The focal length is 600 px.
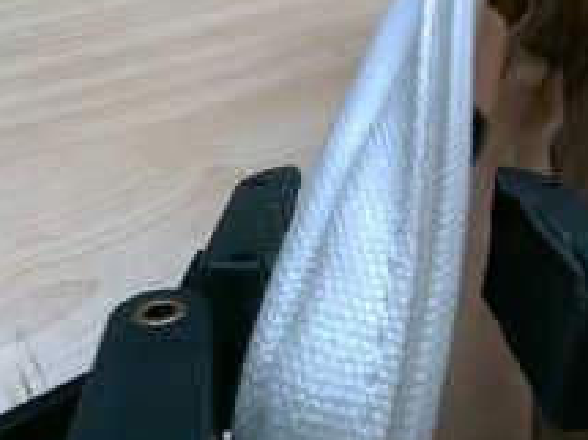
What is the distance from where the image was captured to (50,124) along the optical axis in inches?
7.71

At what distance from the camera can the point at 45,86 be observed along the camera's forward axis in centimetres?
20.6

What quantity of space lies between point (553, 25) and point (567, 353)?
160 millimetres

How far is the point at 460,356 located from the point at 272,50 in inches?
5.37

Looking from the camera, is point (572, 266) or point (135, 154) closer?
point (572, 266)

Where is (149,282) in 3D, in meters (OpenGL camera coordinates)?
(-0.038, -0.017, -0.163)

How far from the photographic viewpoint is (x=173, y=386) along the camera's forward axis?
0.06 m

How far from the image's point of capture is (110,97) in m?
0.20

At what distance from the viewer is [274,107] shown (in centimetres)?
20.9

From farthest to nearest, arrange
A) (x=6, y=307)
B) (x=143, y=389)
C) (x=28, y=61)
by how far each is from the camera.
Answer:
(x=28, y=61)
(x=6, y=307)
(x=143, y=389)

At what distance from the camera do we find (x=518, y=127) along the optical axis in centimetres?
19.6

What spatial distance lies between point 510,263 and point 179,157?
123 mm

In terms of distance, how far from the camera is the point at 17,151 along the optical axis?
0.19 m

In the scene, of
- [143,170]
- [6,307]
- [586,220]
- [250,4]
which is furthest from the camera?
[250,4]

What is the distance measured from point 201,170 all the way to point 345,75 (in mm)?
71

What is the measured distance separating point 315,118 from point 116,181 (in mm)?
69

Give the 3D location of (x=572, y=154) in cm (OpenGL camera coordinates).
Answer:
(8.7, 2.1, -17.8)

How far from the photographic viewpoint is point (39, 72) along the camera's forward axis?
0.688 feet

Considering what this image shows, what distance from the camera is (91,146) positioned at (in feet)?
0.63

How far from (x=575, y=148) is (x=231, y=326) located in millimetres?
142

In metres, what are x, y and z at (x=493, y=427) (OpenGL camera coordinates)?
(0.049, -0.051, -0.140)

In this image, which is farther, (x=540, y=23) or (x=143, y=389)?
(x=540, y=23)

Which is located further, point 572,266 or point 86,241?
point 86,241
